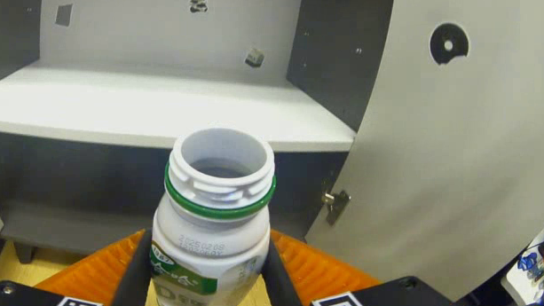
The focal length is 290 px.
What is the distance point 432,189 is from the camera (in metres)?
0.227

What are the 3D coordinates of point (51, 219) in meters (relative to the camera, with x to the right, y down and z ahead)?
(-0.287, 0.122, 0.294)

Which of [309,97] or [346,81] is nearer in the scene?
[346,81]

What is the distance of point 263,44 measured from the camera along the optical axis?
50.9cm

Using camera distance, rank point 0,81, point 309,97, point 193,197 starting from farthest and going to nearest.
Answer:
point 309,97
point 0,81
point 193,197

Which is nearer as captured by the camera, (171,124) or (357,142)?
(171,124)

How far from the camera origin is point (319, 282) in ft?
0.329

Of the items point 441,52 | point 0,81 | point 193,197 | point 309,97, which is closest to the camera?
point 193,197

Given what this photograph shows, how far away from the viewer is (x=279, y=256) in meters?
0.123

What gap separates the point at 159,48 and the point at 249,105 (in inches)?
9.24

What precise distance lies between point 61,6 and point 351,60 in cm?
49.4

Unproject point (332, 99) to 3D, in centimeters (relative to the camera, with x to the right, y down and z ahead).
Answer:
(9.1, -8.5, 40.6)

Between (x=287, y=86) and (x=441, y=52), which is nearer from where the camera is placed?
(x=441, y=52)

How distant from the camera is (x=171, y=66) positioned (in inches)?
18.63

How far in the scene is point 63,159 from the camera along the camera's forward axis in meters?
0.397

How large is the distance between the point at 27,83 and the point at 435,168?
48.6 centimetres

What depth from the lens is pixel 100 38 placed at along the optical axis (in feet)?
1.290

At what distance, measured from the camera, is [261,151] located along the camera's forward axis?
0.322ft

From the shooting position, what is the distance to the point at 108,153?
1.488 ft

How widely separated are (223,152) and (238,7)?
0.455 meters

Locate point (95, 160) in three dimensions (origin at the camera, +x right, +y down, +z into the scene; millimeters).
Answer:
(-303, 25, 428)

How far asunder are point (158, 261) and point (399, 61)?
11.29 inches

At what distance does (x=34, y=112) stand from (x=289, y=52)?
0.468 m
